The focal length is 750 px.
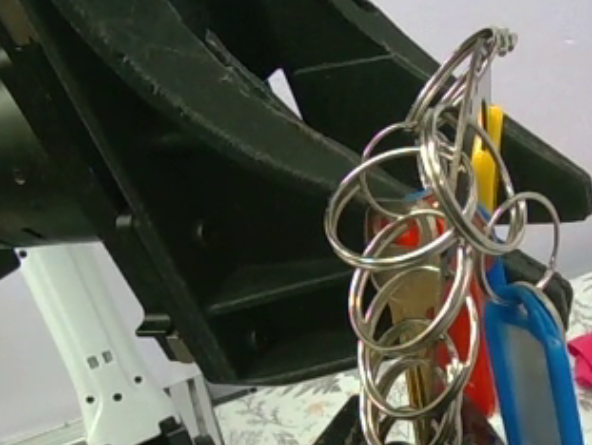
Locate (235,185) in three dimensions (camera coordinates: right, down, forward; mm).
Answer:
(-12, -7, 162)

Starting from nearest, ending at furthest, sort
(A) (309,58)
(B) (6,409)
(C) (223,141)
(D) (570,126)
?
(C) (223,141) < (A) (309,58) < (B) (6,409) < (D) (570,126)

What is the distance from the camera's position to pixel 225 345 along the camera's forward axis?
0.172 m

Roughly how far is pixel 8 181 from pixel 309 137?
8.7cm

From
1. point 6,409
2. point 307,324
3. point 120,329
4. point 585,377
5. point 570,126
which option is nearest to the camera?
point 307,324

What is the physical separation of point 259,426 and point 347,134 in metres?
0.632

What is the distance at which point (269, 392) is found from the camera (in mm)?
840

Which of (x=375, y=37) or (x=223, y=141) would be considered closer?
(x=223, y=141)

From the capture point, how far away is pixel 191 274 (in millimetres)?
165

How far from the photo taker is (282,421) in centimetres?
78.2

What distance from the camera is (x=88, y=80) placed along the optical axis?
148 millimetres

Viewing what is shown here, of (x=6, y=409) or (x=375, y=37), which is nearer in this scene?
(x=375, y=37)

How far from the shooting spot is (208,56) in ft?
0.505

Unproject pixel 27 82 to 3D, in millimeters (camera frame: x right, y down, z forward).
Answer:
(-52, -27, 162)

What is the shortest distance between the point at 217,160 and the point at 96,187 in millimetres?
29

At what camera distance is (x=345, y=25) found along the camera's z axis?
0.189 meters

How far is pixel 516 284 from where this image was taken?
13.9 centimetres

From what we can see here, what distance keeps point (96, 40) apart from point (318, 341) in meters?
0.080

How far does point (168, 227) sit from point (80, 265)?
1.310 ft

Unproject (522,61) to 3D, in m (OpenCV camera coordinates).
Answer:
(0.268, -0.191, 0.881)

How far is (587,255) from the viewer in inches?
38.77

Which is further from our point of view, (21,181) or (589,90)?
(589,90)
